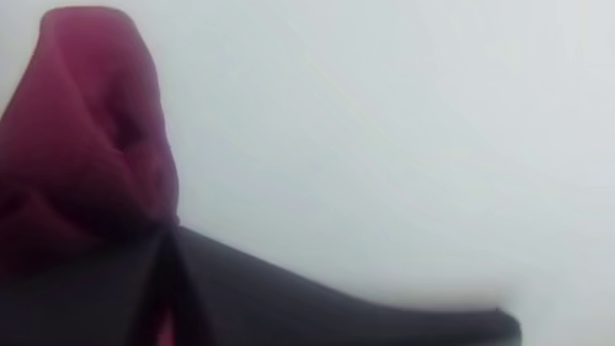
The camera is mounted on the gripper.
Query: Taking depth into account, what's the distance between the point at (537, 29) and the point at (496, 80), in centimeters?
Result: 4.0 cm
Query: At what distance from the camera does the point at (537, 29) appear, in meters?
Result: 0.267 m
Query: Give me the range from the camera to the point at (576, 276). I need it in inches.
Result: 18.0 in
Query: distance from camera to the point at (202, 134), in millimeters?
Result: 272 mm
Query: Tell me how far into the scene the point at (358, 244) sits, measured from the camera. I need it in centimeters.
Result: 35.3 cm
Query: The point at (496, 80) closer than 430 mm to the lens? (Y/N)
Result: Y
